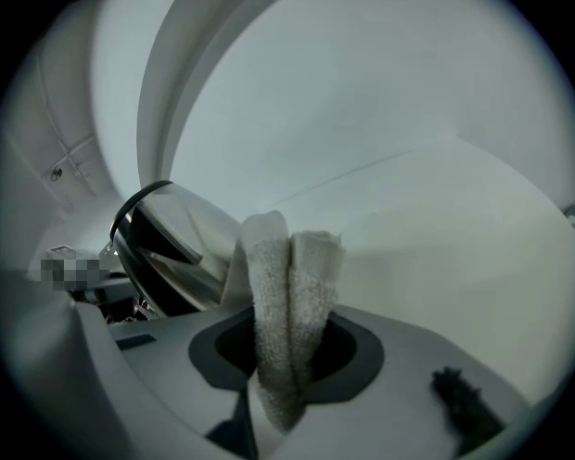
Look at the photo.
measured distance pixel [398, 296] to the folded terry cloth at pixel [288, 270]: 12.3 centimeters
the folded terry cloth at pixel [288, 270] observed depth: 7.9 centimeters
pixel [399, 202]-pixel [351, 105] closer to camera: pixel [399, 202]
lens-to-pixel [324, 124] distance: 30.7 centimeters
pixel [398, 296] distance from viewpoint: 11.1 centimeters
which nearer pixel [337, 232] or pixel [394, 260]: pixel [394, 260]
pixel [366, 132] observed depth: 27.9 centimeters
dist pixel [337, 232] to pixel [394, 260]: 11.0 centimeters
